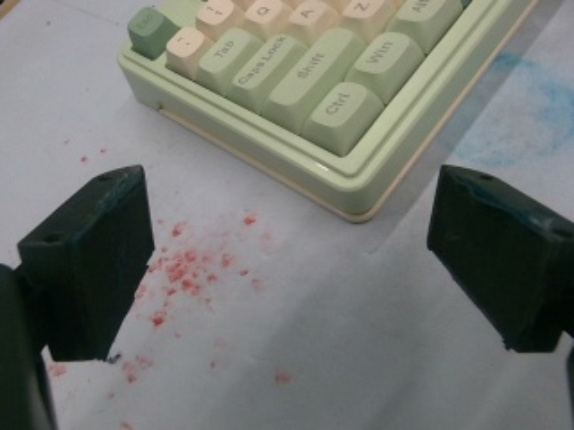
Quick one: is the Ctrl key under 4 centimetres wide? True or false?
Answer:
True
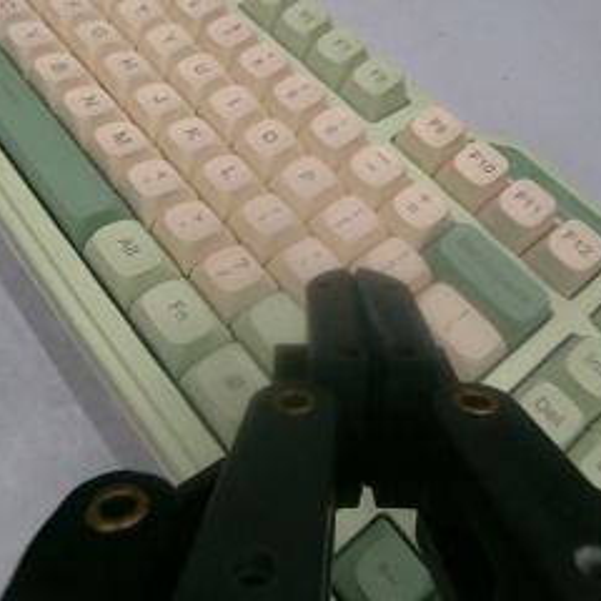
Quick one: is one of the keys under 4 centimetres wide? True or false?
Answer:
True
